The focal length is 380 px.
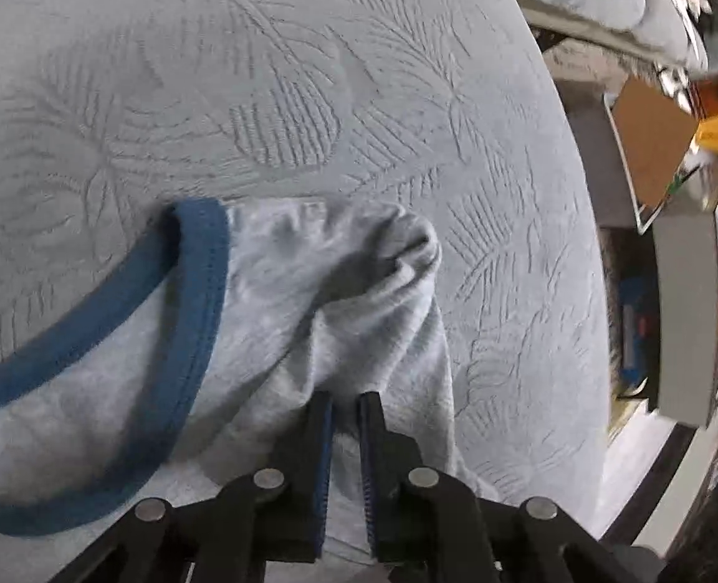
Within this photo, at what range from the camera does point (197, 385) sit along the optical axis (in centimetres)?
9.7

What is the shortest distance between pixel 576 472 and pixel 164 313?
255 mm

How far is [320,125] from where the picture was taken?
114mm

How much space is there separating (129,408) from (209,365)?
27mm

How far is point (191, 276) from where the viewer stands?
0.308 feet

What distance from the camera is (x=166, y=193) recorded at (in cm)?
9.3

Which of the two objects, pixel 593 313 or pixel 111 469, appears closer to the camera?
pixel 111 469

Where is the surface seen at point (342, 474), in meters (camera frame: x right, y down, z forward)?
(-0.005, 0.061, 0.117)

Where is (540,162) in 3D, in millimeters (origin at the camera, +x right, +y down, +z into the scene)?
(91, -65, 169)

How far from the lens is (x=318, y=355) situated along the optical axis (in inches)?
4.46

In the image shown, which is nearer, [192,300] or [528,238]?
[192,300]

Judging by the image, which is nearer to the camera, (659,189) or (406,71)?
(406,71)

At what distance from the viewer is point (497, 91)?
0.154 m

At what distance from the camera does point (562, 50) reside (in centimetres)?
91.4

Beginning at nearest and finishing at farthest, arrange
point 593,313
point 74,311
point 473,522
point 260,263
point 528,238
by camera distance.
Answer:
point 473,522, point 74,311, point 260,263, point 528,238, point 593,313

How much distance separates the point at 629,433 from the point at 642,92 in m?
1.333

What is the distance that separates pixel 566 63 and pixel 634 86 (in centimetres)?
38.8

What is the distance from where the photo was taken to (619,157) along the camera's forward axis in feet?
2.212

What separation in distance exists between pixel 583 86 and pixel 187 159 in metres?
1.325

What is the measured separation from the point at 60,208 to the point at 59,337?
35 millimetres

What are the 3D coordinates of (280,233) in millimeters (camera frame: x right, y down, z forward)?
(-23, -17, 108)

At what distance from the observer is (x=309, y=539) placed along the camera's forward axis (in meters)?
0.061

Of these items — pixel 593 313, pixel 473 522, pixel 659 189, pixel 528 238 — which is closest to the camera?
pixel 473 522
